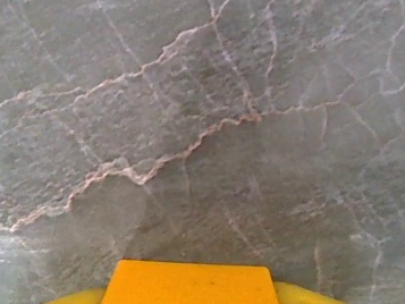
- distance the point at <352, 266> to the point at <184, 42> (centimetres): 5.7
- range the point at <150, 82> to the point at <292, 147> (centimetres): 3.1
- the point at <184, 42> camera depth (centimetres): 8.4
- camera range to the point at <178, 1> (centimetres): 8.3
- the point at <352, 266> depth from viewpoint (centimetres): 9.2
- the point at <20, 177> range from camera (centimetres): 9.0
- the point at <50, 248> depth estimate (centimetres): 9.3
